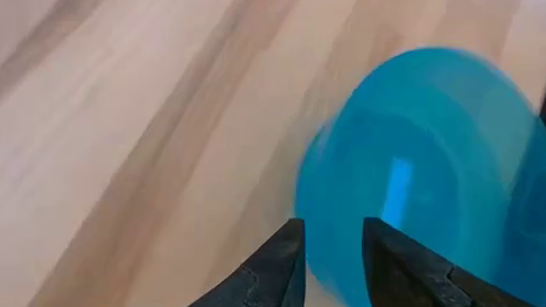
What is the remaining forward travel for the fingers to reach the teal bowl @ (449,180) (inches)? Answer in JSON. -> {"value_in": 3.1}
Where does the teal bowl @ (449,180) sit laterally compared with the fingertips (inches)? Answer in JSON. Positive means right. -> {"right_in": 2.5}
